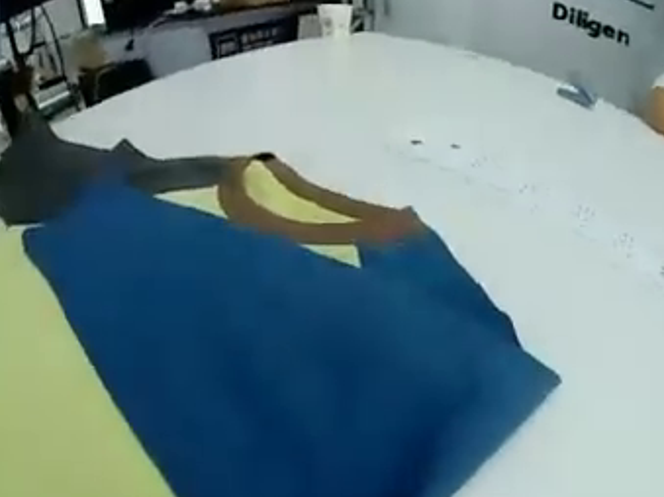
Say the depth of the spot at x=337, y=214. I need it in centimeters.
The distance between the lens and the spot at x=337, y=214 is 25 cm.

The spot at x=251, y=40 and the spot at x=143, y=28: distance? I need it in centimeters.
The actual distance between the spot at x=251, y=40 and the spot at x=143, y=28 is close to 65 cm.

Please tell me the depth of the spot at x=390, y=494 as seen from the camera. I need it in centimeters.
The z-distance from the camera to the spot at x=390, y=494 is 12 cm.

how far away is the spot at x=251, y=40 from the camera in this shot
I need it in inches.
From the lens, the spot at x=251, y=40 is about 80 in away.

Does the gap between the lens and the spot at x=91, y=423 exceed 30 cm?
nope

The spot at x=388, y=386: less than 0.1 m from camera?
nope

